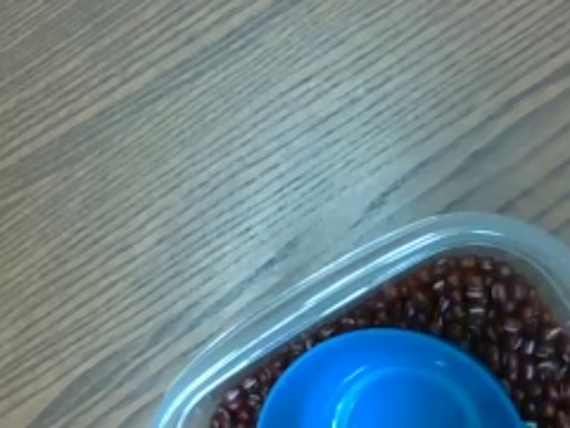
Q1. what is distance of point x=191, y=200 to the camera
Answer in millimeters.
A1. The camera is 327 millimeters from point x=191, y=200.

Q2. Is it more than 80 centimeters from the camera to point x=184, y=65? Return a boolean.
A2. False

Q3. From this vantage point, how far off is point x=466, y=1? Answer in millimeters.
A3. Estimated at 317 millimeters.

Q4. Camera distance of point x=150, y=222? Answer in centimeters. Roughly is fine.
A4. Roughly 33 centimeters from the viewpoint.

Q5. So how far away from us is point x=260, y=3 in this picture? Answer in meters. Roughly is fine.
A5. 0.33 meters from the camera.

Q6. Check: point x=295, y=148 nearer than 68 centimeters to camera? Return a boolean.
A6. True

